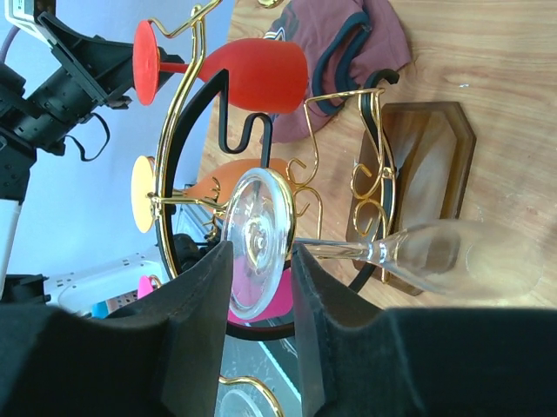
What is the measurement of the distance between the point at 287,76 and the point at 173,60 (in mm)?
137

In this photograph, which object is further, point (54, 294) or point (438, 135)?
point (54, 294)

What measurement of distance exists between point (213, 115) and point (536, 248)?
0.695m

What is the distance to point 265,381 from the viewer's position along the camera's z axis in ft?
2.056

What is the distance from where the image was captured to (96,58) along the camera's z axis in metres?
0.369

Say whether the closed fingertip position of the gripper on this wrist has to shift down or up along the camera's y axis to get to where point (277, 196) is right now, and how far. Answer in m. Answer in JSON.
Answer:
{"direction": "up", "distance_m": 0.024}

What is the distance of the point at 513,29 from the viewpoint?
316 millimetres

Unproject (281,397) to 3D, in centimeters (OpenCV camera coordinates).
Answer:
(1.0, 33.4, 58.5)

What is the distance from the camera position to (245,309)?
0.159 meters

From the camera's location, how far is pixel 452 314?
0.112ft

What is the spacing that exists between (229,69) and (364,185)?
0.722 feet

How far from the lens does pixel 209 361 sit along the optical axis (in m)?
0.088

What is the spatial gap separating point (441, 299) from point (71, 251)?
847 millimetres

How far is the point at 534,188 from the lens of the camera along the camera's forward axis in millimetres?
301

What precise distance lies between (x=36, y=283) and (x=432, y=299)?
0.588 meters

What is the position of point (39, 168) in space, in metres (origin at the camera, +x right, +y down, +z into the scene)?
(-0.514, -0.083, 0.728)

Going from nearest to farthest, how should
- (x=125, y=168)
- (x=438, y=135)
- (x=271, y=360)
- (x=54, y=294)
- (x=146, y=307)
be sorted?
(x=146, y=307)
(x=438, y=135)
(x=54, y=294)
(x=271, y=360)
(x=125, y=168)

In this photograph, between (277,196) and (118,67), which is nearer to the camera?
(277,196)

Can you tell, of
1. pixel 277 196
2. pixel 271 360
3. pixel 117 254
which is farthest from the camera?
pixel 117 254

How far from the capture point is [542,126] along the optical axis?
29.7 cm

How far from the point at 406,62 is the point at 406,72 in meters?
0.017

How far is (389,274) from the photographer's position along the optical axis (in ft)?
1.351

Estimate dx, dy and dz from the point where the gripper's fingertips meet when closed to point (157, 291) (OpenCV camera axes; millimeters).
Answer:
(-25, 3, -58)

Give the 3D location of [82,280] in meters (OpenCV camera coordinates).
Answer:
(-0.323, 0.123, 0.559)

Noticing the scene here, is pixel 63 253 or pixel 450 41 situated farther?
pixel 63 253

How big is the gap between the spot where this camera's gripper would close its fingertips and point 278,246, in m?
0.008

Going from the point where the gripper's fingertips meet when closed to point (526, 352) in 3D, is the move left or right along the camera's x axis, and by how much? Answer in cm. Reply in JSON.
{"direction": "right", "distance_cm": 3.0}
